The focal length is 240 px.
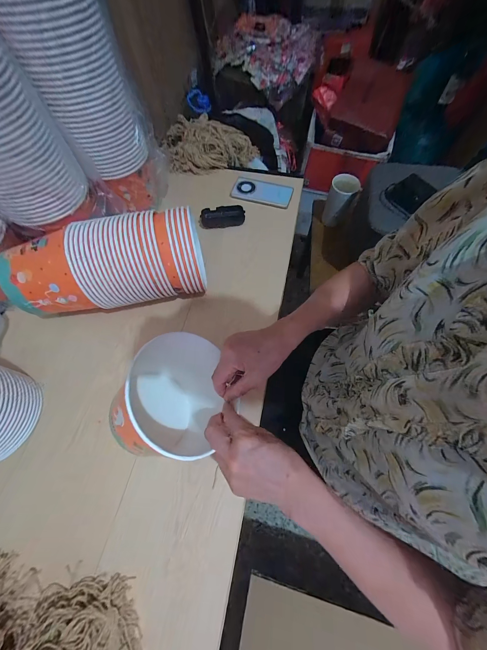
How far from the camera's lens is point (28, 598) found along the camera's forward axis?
0.344m

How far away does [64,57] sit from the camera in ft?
1.141

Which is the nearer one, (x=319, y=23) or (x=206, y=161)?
(x=206, y=161)

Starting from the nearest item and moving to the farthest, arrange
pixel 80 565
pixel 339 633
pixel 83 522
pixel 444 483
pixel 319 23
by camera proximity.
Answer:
pixel 444 483
pixel 80 565
pixel 83 522
pixel 339 633
pixel 319 23

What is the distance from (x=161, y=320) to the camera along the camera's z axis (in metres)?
0.504

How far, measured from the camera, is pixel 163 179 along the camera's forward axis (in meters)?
0.618

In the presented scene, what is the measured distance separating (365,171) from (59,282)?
1329mm

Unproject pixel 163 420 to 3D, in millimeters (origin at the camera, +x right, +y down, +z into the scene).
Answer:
(-132, 157, 397)

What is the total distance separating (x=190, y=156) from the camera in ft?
2.184

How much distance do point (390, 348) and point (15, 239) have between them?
66.2 centimetres

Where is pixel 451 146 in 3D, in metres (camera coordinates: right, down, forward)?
(1.110, -0.953, 1.281)

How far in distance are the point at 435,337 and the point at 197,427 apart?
34.7 centimetres

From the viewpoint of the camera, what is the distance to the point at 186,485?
39.3cm

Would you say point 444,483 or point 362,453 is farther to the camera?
point 362,453

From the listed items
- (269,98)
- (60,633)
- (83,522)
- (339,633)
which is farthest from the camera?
(269,98)

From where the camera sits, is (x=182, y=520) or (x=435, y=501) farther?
(x=182, y=520)

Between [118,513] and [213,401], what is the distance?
0.286 m

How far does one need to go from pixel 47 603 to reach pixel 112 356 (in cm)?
35.7

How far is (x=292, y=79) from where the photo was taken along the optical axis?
1.150 m

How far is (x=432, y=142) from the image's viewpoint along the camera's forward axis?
4.075 feet

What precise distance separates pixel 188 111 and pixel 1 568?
1.610 meters

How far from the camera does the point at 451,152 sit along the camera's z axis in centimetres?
132.8

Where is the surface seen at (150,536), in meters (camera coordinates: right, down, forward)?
(-0.164, 0.373, 0.424)
